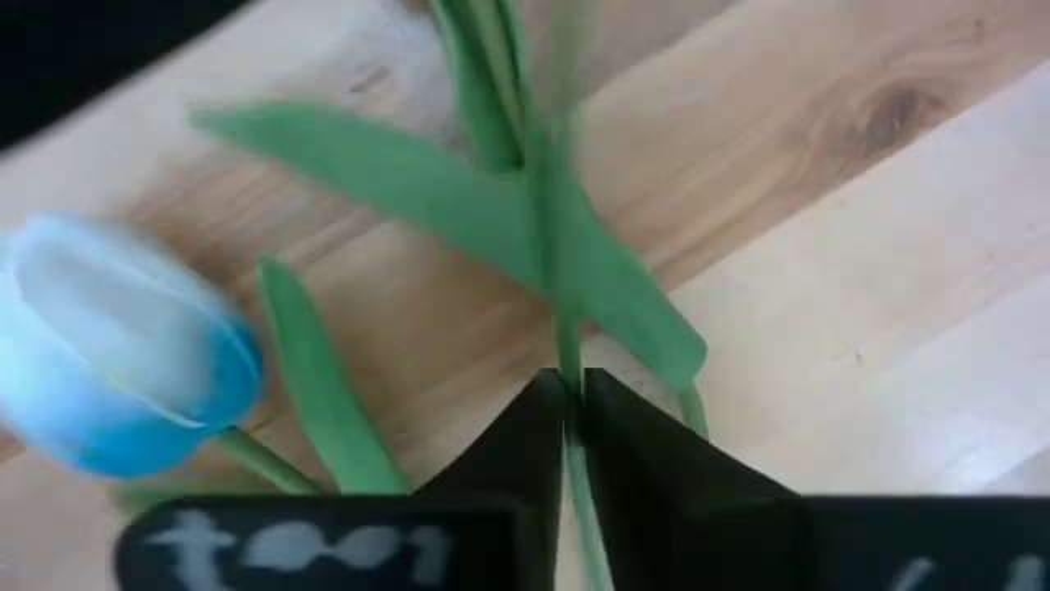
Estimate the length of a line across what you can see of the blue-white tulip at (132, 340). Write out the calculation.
True size ≈ 4.5 cm
Edge pixels: (132, 237), (132, 478)
Size in the image = 478 - 237 = 241 px
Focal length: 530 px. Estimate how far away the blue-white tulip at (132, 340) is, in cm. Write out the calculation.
Distance = focal length · true size / size in the image = 530 · 4.5 / 241 = 9.9 cm
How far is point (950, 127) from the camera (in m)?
0.114
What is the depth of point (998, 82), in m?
0.112
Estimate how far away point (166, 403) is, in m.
0.096
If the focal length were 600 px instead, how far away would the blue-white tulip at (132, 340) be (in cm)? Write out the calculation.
Distance = focal length · true size / size in the image = 600 · 4.5 / 241 = 11.2 cm
